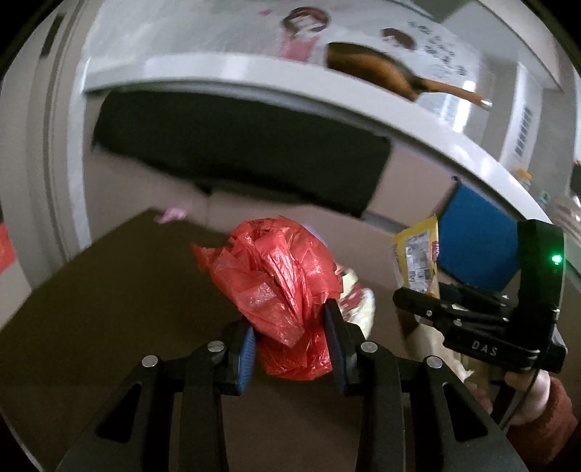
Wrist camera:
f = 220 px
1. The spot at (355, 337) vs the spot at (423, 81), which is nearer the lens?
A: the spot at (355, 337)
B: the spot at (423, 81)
A
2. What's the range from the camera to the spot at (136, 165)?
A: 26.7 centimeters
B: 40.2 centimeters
B
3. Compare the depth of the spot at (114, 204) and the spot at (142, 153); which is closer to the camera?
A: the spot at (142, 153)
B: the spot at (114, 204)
A
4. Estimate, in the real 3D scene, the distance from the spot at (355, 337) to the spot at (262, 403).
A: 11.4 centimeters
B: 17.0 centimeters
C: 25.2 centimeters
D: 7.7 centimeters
B
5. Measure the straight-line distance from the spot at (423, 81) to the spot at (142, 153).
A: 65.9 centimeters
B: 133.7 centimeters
A
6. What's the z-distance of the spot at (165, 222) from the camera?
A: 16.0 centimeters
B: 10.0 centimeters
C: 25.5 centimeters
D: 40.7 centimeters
D
